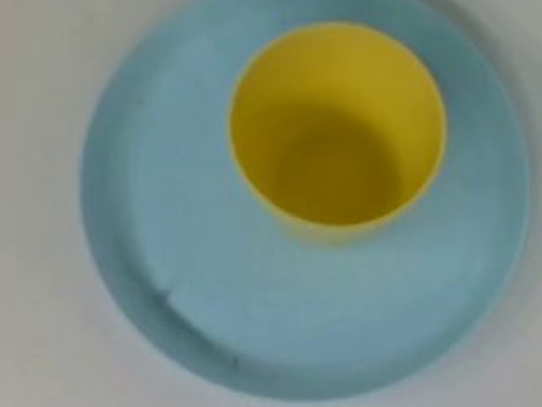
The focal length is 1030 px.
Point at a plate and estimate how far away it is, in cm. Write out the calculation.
Position in the image: (271, 313)
Edge pixels: (81, 186), (527, 186)
Size in pixels = 527 - 81 = 446 px
True size: about 19.4 cm
Depth = focal length * true size / size in pixels = 1030 * 19.4 / 446 = 44.8 cm
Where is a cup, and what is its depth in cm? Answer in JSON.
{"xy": [335, 117], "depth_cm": 44.6}
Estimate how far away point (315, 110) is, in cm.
44.1
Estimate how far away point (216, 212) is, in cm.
44.4
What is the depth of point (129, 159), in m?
0.45
